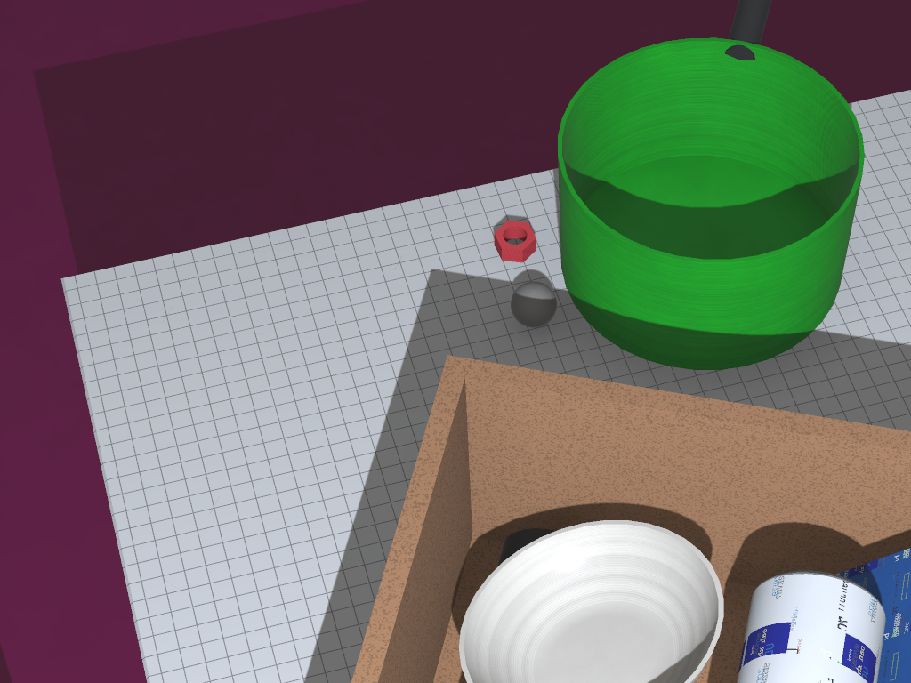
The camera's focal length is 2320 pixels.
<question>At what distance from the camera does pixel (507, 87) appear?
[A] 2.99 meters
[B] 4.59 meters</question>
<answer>A</answer>
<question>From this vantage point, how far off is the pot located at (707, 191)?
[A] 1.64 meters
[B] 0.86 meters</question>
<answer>A</answer>
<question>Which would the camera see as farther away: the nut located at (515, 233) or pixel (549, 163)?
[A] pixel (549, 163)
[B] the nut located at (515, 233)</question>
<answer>A</answer>
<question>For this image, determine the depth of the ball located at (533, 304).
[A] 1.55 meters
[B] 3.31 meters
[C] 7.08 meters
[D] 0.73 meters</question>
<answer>A</answer>
